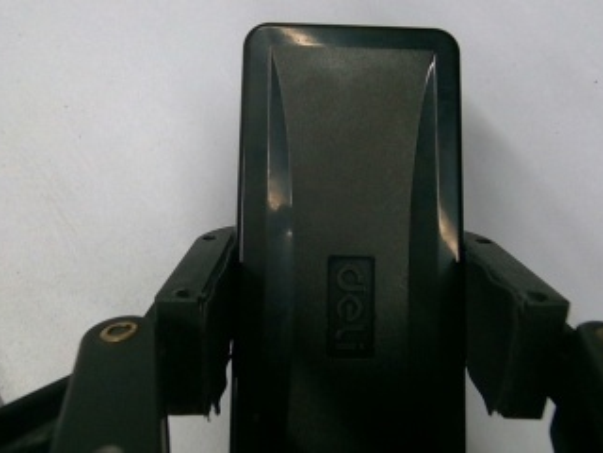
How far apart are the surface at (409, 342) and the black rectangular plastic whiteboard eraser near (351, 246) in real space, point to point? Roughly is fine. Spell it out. two centimetres
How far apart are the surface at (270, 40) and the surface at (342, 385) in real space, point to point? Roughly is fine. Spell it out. seven centimetres
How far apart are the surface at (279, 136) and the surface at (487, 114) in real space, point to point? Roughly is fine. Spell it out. nine centimetres
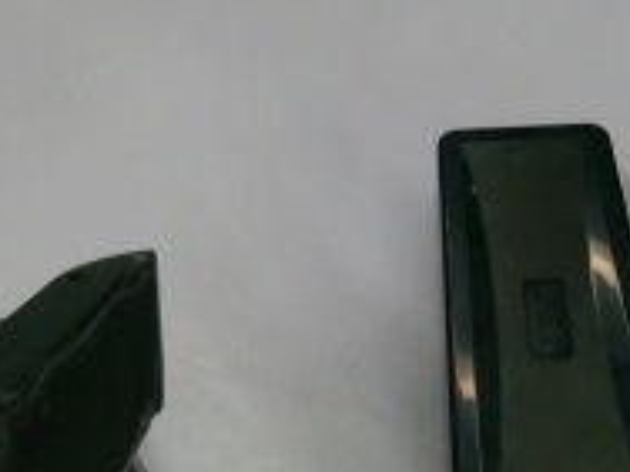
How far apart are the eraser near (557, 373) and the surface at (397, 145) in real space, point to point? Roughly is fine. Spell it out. eleven centimetres
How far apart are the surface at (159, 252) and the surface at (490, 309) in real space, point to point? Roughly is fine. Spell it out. eleven centimetres
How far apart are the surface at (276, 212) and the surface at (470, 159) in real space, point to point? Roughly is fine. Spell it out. seven centimetres
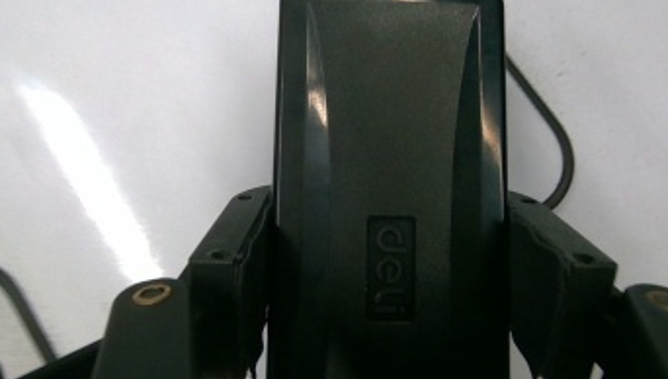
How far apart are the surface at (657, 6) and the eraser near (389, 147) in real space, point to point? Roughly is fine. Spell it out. thirteen centimetres
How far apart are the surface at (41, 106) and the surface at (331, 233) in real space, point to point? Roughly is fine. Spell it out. eleven centimetres
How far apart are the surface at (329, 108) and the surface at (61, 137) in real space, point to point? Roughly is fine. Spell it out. ten centimetres
